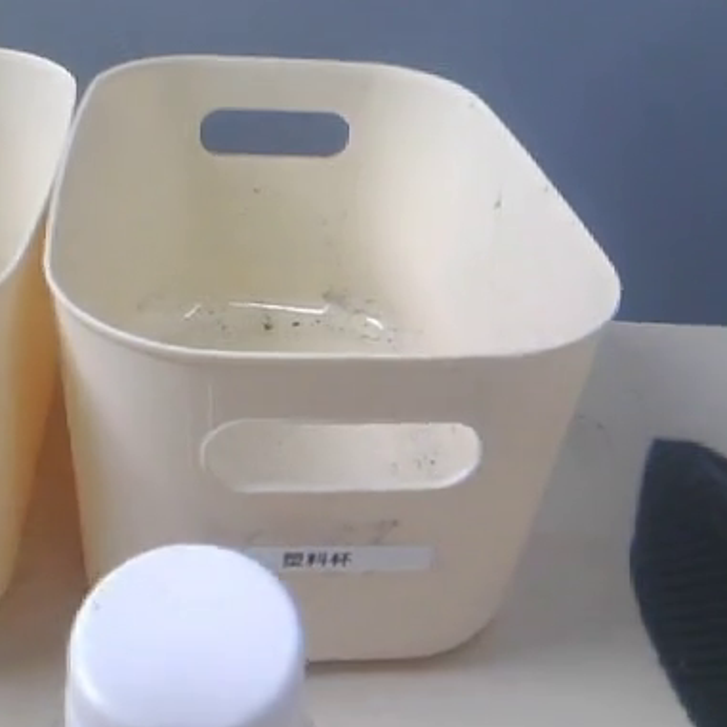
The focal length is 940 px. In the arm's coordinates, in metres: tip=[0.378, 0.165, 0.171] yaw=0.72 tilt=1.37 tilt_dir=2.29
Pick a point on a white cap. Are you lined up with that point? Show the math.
White cap: at (186, 643)
Spot straight below the gripper: (253, 712)
Error right in the image ≈ -0.011 m
Error up in the image ≈ 0.011 m
Image right, in the arm's axes = (cos(yaw), sin(yaw)) = (cos(0.72), sin(0.72)) = (0.752, 0.659)
Image up, in the arm's axes = (-sin(yaw), cos(yaw)) = (-0.659, 0.752)
Move = error right × image right + error up × image up = -0.011 × (0.752, 0.659) + 0.011 × (-0.659, 0.752) = (-0.016, 0.001) m
Goal = tip + move = (0.378, 0.165) + (-0.016, 0.001) = (0.362, 0.166) m
Distance to move = √((-0.016)² + 0.001²) = 0.016 m
Lined up (within 0.02 m)? 0.016 < 0.02, so yes
